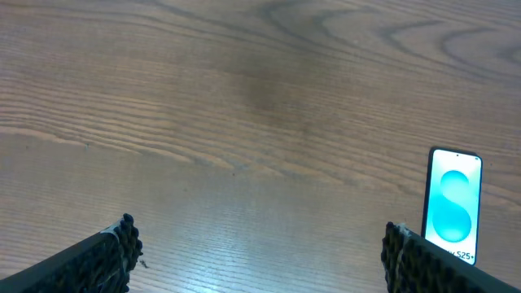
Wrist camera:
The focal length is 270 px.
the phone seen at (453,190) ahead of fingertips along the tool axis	24.3 centimeters
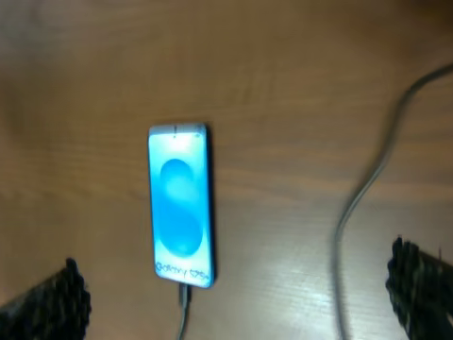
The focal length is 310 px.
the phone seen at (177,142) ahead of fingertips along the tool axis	21.8 centimeters
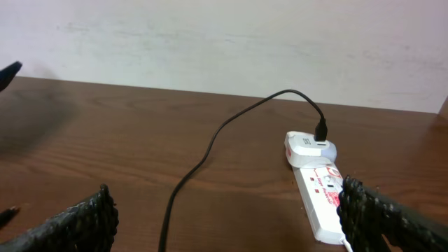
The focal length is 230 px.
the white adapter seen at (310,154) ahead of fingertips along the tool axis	20.8 centimeters
